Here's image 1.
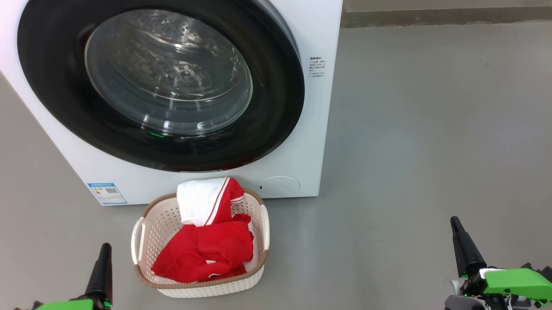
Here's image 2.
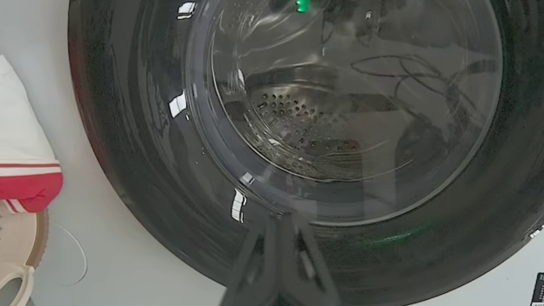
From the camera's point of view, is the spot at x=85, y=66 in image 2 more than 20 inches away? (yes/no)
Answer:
No.
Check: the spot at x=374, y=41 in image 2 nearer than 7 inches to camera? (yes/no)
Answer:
No.
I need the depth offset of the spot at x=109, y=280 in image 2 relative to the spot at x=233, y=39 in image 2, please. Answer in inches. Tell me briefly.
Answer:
Depth-wise, the spot at x=109, y=280 in image 2 exceeds the spot at x=233, y=39 in image 2 by 5.4 inches.
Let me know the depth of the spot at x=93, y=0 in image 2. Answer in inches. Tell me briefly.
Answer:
The camera sees the spot at x=93, y=0 in image 2 at a depth of 13.8 inches.
